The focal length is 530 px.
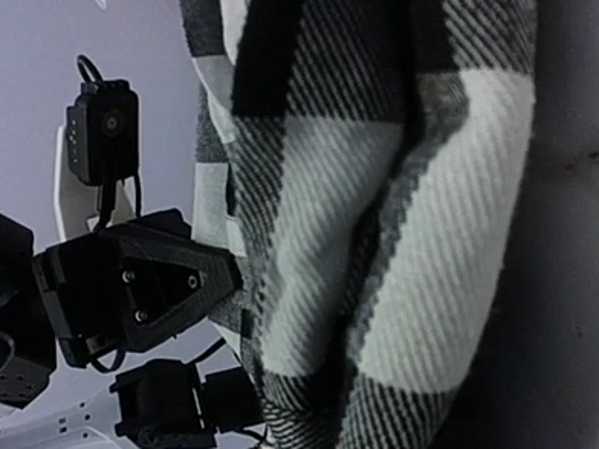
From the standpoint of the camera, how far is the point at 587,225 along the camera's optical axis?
69mm

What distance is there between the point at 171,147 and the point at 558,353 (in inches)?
25.29

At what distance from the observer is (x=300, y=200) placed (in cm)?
6.8

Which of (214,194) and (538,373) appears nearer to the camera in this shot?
(538,373)

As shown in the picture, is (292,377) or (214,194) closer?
(292,377)

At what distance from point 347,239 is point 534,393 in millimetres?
50

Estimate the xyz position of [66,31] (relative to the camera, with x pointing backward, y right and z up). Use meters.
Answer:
(-0.636, -0.316, 0.263)

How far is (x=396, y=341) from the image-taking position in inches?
2.44

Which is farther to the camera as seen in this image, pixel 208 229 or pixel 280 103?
pixel 208 229

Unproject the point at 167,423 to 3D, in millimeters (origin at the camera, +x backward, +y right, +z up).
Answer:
(-445, -121, -180)

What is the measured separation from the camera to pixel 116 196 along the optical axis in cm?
28.1

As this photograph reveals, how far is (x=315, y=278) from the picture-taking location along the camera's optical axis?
0.071 meters

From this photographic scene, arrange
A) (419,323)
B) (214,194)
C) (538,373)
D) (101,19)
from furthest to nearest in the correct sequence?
(101,19), (214,194), (538,373), (419,323)

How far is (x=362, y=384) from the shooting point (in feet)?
0.215

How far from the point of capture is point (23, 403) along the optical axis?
359 mm

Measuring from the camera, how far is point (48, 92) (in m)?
0.636

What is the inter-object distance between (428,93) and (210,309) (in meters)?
0.203

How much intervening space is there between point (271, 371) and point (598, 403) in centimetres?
5.2

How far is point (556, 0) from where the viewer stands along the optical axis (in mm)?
64

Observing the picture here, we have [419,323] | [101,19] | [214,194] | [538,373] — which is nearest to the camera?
[419,323]

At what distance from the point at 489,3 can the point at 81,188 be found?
0.876 ft

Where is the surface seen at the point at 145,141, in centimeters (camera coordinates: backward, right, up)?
(-66.9, -20.2, 11.0)
